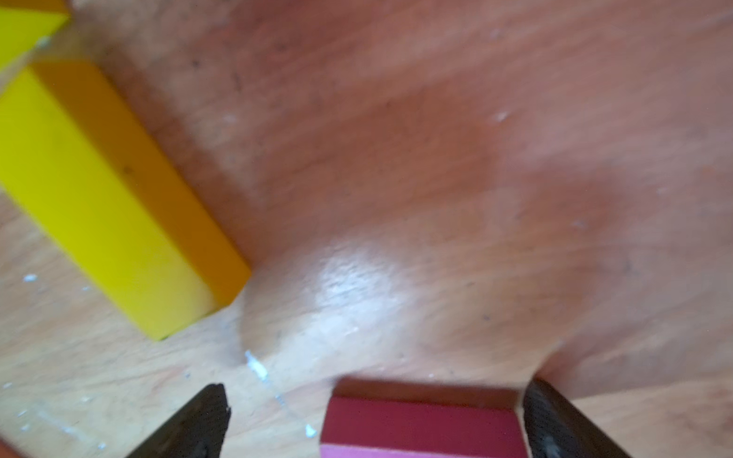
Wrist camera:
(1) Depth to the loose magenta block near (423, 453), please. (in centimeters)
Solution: 9 centimeters.
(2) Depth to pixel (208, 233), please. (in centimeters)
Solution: 8 centimeters.
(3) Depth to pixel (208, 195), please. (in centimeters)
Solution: 8 centimeters.
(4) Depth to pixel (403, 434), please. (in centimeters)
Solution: 10 centimeters.
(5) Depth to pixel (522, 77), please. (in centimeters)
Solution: 6 centimeters.
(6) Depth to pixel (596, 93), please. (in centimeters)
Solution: 6 centimeters.
